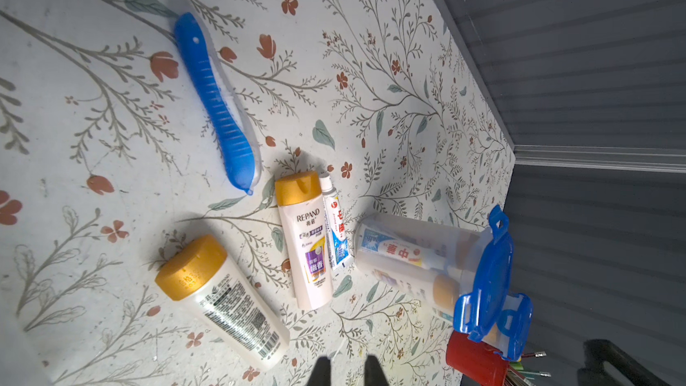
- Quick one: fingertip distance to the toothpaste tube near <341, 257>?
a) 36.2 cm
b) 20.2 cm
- b)
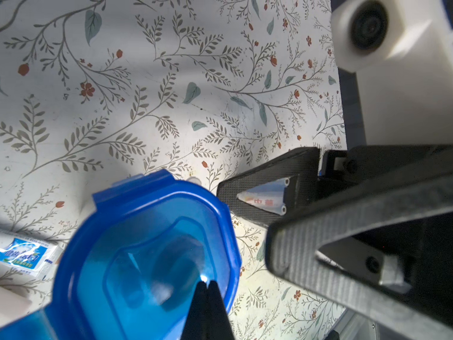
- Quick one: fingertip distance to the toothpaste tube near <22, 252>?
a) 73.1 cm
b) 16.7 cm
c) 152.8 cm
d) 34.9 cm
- b)
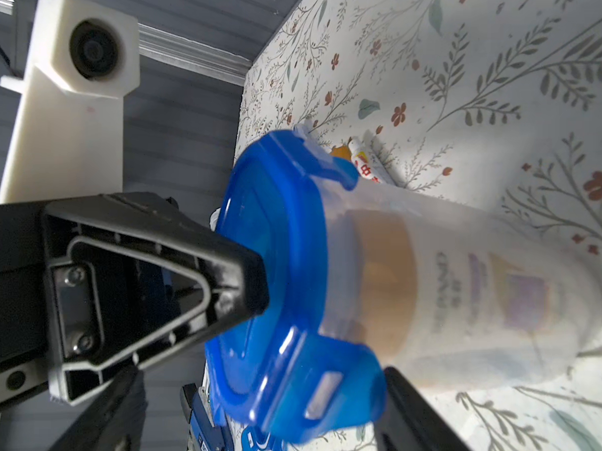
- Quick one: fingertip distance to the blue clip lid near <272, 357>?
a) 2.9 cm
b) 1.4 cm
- b)
